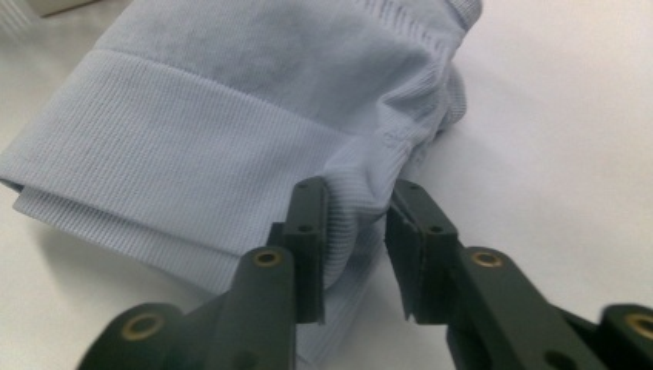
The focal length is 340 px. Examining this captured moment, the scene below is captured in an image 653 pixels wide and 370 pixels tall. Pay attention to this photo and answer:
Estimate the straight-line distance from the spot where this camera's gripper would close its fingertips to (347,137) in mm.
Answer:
25

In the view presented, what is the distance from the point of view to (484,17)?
253 millimetres

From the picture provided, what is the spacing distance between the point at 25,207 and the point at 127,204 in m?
0.03

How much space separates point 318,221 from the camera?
77 millimetres

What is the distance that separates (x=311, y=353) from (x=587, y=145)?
172 millimetres

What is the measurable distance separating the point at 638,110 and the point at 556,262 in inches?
4.83

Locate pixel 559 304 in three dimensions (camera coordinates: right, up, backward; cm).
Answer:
(8.6, -4.4, -12.2)

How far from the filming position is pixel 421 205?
0.275 feet

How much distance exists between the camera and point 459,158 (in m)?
0.17

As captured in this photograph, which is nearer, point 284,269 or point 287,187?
point 284,269

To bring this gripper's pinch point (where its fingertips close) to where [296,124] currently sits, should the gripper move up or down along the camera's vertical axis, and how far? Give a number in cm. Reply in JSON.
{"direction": "up", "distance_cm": 2.7}

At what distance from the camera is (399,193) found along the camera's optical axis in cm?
9.2

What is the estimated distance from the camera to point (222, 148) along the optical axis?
10.3 centimetres

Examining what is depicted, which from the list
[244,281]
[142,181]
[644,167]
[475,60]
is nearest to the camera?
[244,281]

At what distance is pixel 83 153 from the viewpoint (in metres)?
0.09

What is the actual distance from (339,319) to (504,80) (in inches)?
7.16

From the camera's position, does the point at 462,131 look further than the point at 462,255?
Yes

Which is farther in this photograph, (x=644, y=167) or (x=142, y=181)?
(x=644, y=167)

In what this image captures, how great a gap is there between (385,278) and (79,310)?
0.376 ft

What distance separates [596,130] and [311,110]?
161mm

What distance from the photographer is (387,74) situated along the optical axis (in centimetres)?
11.6

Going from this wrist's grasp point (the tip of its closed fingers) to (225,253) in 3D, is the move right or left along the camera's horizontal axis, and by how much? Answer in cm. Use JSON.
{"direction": "left", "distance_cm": 3.8}

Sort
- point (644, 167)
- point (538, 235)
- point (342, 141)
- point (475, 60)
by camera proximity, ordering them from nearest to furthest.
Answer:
point (342, 141), point (538, 235), point (644, 167), point (475, 60)

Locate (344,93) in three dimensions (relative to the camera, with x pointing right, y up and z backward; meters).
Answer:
(0.006, 0.032, -0.118)

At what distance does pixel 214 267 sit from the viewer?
98 mm

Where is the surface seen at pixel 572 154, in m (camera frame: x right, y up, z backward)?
(0.124, 0.015, -0.167)

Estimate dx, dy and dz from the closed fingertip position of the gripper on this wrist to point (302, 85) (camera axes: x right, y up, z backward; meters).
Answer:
(-0.017, 0.041, -0.004)
